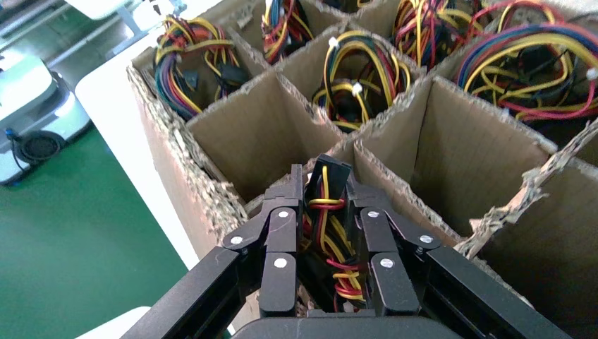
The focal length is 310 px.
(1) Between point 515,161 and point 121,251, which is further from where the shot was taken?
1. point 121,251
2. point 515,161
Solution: 1
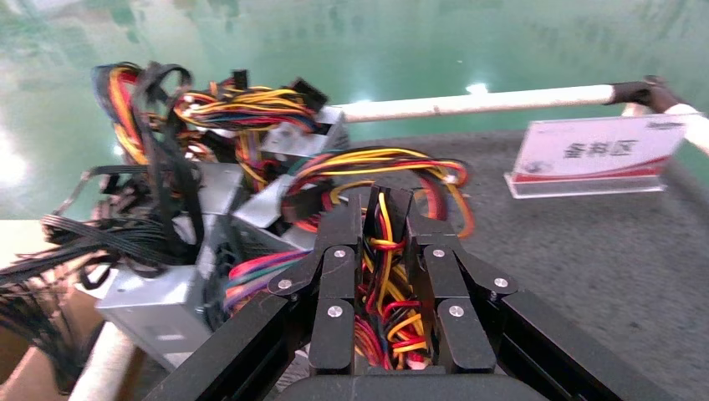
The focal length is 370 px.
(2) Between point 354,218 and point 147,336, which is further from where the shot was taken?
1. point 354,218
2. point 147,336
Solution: 2
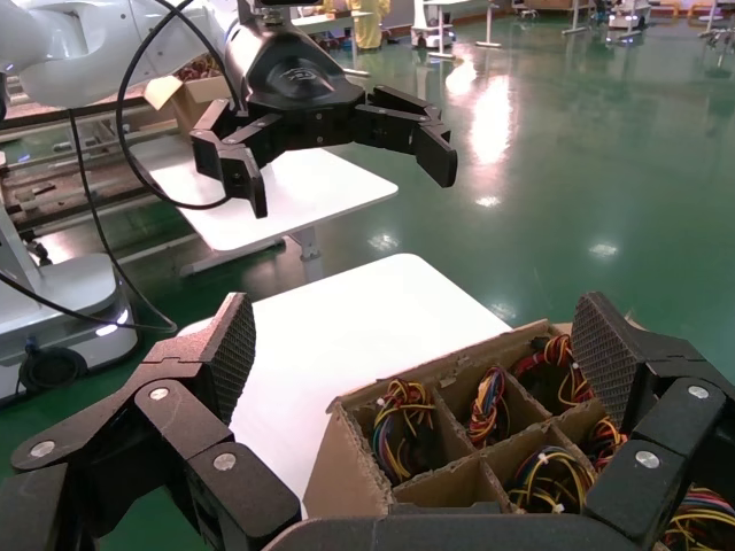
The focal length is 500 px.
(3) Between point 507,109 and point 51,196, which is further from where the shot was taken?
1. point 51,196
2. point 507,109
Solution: 2
